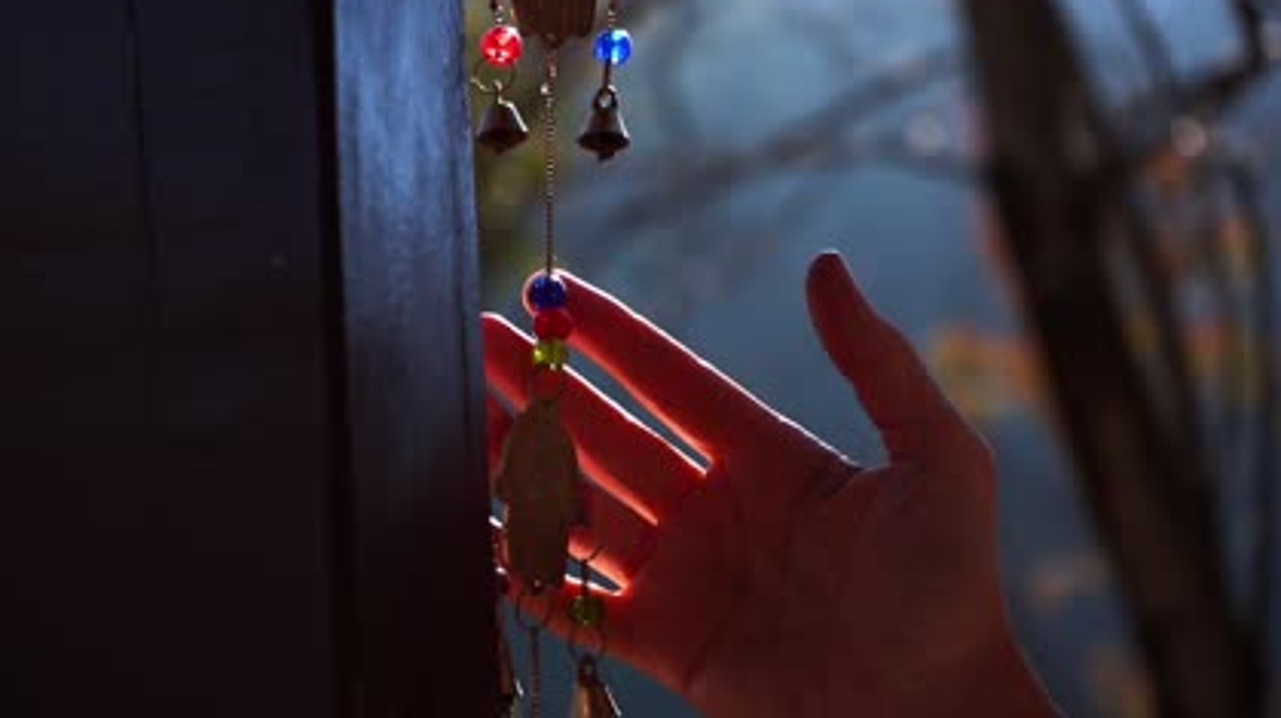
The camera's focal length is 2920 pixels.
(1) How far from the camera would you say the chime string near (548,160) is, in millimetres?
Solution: 828 mm.
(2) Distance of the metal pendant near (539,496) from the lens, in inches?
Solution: 31.7 in.
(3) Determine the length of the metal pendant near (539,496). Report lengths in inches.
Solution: 2.0 in.
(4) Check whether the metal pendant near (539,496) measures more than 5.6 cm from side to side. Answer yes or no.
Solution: No.
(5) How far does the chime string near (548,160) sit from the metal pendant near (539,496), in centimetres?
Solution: 9.7 cm.
